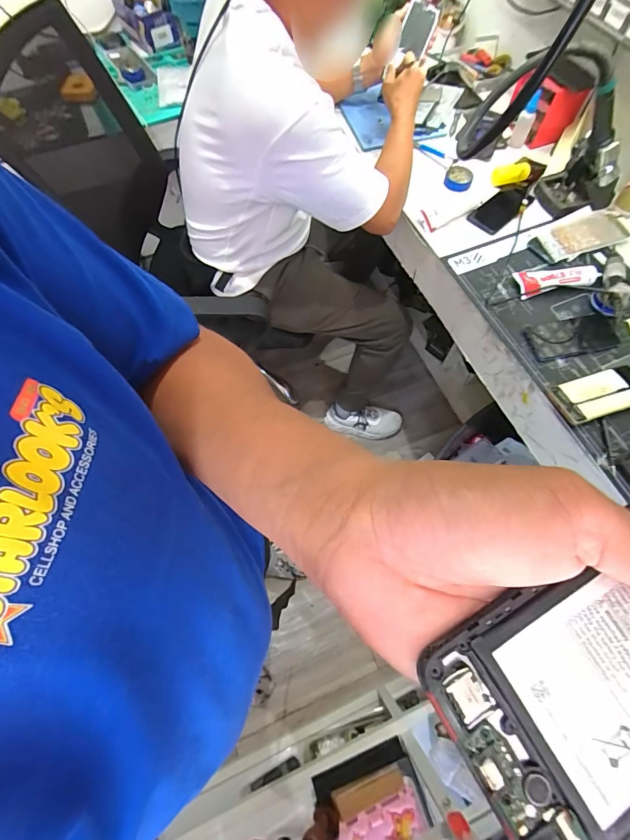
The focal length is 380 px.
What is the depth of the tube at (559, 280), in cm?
72.5
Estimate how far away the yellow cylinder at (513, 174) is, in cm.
85.9
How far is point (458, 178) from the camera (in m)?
0.85
